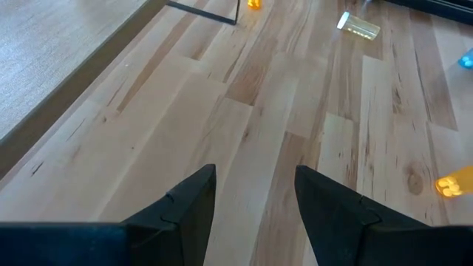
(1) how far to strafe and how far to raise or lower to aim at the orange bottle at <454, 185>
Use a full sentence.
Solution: For a straight-on approach to the orange bottle at <454, 185>, shift the end effector 8.6 inches right and 3.1 inches down.
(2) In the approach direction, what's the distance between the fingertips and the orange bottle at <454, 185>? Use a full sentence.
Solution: To be level with the orange bottle at <454, 185>, the gripper must still advance 4.8 inches.
